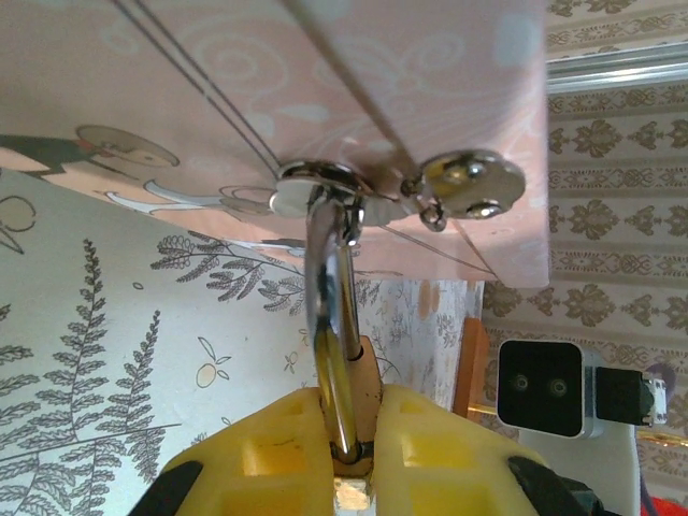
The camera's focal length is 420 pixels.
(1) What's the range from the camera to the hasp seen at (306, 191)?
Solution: Maybe 0.074 metres.
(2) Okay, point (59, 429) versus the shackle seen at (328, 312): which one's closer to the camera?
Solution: The closer one is the shackle seen at (328, 312).
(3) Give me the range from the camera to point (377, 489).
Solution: About 0.058 metres.
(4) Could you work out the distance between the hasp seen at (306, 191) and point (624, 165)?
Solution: Somewhere around 0.773 metres.
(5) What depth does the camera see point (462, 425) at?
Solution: Its depth is about 0.073 metres.
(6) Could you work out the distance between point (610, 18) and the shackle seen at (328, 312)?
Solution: Looks like 0.767 metres.
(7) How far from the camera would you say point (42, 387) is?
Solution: About 0.092 metres.
